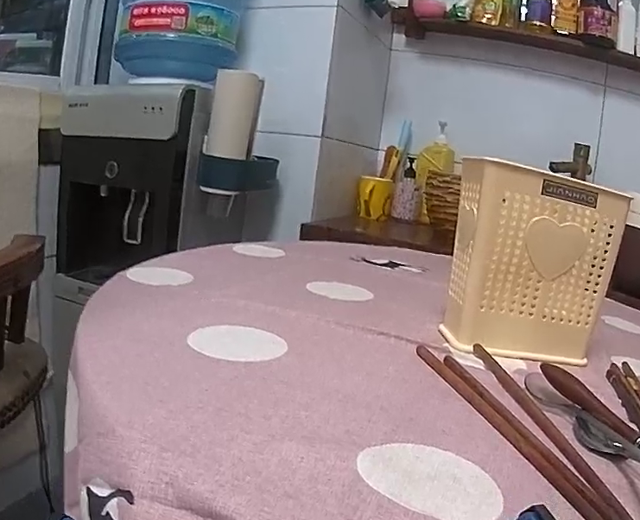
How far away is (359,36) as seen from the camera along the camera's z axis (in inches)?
47.03

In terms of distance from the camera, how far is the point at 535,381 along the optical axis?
36.5cm

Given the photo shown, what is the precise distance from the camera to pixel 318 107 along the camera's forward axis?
1.109 metres

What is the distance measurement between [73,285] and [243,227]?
40.3cm

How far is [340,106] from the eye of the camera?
3.856ft

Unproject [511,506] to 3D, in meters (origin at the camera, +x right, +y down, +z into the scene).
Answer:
(0.088, 0.106, 0.207)

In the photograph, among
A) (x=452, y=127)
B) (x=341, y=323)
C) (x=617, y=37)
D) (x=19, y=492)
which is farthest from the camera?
(x=452, y=127)

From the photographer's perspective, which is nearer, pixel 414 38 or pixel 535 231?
pixel 535 231

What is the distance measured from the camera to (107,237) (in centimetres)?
104.7

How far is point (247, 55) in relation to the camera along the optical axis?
1.151m

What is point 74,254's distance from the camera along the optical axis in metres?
1.065

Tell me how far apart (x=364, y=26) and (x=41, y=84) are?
2.468ft

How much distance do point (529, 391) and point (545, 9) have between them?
119.2 centimetres

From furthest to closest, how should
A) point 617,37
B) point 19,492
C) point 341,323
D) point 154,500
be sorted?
point 617,37 → point 19,492 → point 341,323 → point 154,500

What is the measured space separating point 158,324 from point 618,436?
1.069ft

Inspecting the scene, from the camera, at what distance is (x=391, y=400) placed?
1.002 feet

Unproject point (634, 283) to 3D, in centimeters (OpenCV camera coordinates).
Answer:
(56.9, 1.8, 84.2)

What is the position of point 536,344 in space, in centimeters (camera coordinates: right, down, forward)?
(18.3, 6.5, 41.7)

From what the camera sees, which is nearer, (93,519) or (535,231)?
(93,519)

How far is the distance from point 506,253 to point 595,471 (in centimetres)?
19.3

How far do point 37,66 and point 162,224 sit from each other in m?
0.508

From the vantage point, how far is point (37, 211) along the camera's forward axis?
1.029 m

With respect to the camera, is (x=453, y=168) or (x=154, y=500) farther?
(x=453, y=168)
